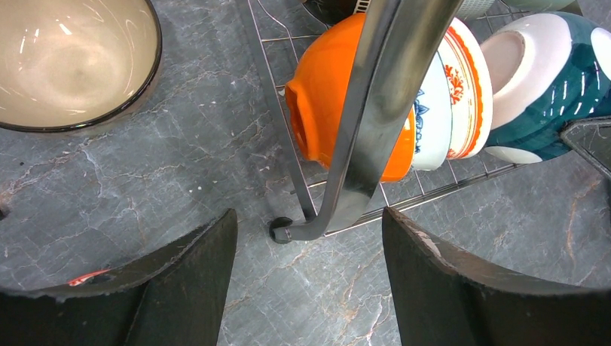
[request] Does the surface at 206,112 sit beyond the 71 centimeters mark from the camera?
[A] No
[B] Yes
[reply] A
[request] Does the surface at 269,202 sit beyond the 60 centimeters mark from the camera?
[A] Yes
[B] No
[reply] B
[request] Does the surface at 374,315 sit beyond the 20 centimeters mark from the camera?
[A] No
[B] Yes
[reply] B
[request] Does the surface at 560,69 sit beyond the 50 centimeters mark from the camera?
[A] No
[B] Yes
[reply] A
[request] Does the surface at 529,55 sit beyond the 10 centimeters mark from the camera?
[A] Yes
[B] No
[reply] A
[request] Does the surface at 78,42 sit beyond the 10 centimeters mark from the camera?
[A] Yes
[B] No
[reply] A
